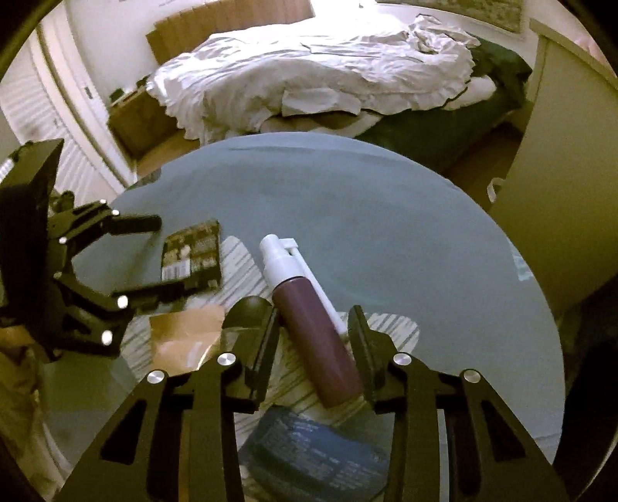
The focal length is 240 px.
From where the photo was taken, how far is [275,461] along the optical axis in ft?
0.267

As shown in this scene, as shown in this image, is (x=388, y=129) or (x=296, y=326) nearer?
(x=296, y=326)

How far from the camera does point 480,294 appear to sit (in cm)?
12.3

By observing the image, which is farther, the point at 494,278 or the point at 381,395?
the point at 494,278

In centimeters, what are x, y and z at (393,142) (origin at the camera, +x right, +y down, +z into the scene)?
(18.6, -26.3, 48.6)

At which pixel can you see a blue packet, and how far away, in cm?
(309, 456), 8.2 cm

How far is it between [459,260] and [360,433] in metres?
0.122

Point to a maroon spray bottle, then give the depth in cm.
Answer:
(313, 332), 11.3 cm

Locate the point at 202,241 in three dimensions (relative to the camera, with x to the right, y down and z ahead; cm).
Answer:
(-8.5, -1.2, 17.2)

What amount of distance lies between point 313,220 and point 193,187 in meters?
0.134

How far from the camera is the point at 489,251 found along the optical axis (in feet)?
0.441

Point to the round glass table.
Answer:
(386,216)

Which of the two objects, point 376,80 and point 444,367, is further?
point 376,80

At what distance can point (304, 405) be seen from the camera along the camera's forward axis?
11.2 cm

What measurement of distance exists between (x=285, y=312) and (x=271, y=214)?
8.6 centimetres

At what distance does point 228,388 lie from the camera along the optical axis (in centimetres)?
6.6

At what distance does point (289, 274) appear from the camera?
5.08 inches

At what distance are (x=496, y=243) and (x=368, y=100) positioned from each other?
45.0cm

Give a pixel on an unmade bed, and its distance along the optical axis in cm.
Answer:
(309, 77), 35.7 cm

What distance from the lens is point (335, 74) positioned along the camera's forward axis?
0.374 meters

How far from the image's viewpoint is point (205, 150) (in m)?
0.240
